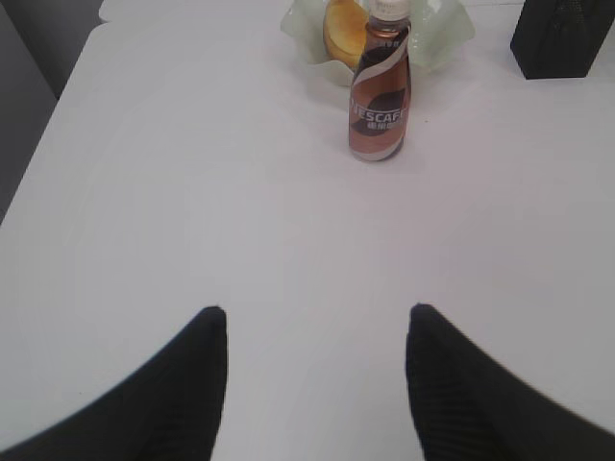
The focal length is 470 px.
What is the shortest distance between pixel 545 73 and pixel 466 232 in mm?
258

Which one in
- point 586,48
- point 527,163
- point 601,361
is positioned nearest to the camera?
point 601,361

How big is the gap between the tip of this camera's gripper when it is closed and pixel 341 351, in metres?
0.254

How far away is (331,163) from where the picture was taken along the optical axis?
484 millimetres

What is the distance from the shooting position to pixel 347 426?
1.083 feet

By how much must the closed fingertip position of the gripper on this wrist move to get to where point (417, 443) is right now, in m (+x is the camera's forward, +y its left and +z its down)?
(0.202, -0.072, 0.123)

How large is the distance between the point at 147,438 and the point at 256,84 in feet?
1.766

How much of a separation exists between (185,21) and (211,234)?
1.232 feet

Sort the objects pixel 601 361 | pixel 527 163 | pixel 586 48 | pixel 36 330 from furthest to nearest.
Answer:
pixel 586 48 > pixel 527 163 > pixel 36 330 > pixel 601 361

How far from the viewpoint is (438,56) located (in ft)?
1.785

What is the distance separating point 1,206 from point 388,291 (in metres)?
1.204

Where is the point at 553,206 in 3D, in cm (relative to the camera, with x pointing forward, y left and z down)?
(44.1, -22.7, -0.7)

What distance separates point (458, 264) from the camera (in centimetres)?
40.7

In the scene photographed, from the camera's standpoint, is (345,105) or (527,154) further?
(345,105)

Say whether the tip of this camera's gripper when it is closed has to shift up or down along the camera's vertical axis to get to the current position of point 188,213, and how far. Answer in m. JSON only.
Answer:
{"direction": "up", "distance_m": 0.033}

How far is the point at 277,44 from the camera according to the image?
24.41 inches

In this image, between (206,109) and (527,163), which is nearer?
(527,163)

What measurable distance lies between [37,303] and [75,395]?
0.308 ft

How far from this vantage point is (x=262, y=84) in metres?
0.571

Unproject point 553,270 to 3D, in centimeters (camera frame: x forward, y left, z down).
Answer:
(40.0, -20.6, 4.7)

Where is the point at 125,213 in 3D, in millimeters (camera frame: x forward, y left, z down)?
(454, 175, -1)

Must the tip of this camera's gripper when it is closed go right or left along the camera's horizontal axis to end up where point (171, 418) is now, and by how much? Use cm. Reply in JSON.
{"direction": "left", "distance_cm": 2.5}

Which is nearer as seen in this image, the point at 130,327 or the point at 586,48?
the point at 130,327

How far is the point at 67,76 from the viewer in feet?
5.078

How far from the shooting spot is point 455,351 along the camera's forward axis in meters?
0.093

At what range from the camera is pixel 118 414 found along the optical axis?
0.240 feet

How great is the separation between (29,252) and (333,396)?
0.988 ft
